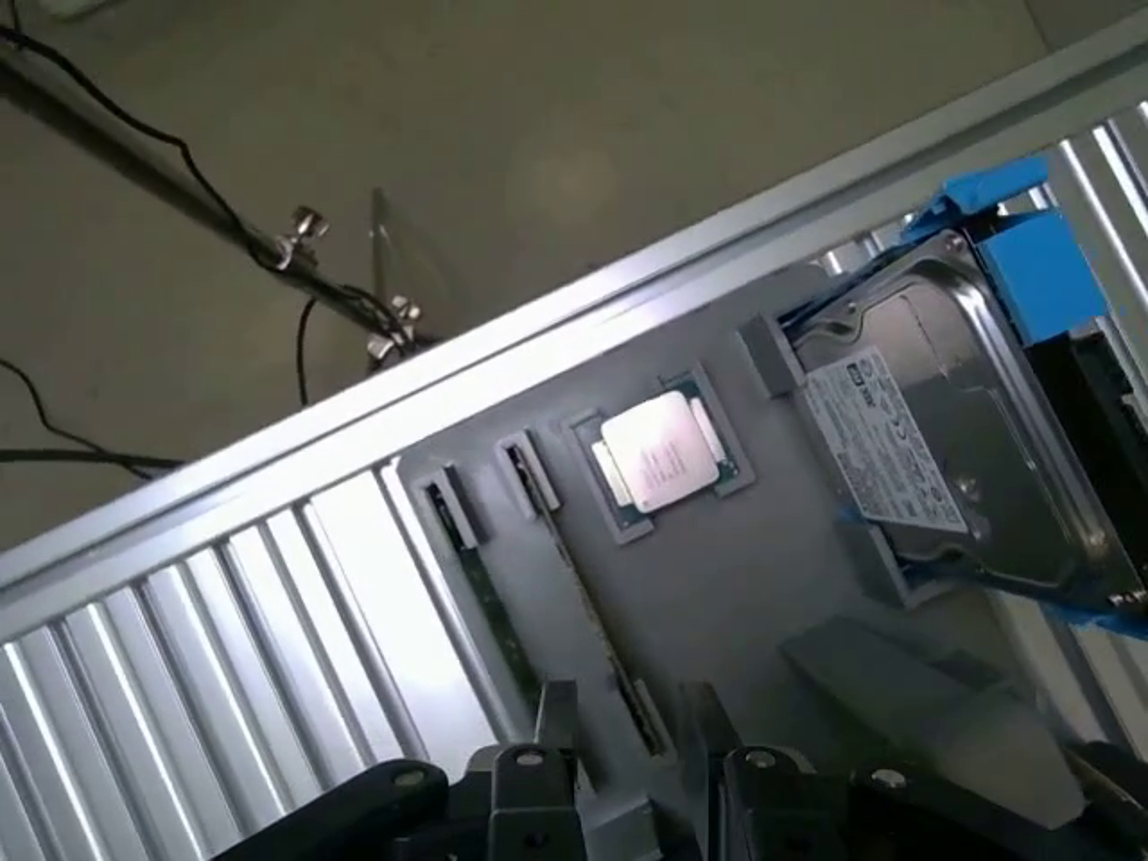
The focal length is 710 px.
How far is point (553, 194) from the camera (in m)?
1.16
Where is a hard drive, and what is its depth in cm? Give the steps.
Position in the image: (930, 417)
Edges: (863, 282), (1018, 591)
Size in pixels = sqrt((1018 - 863)**2 + (591 - 282)**2) = 346 px
Physical size ~ 9.9 cm
Distance from the camera = focal length * physical size / size in pixels = 710 * 9.9 / 346 = 20.3 cm
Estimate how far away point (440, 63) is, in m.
1.18
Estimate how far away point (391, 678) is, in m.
0.31
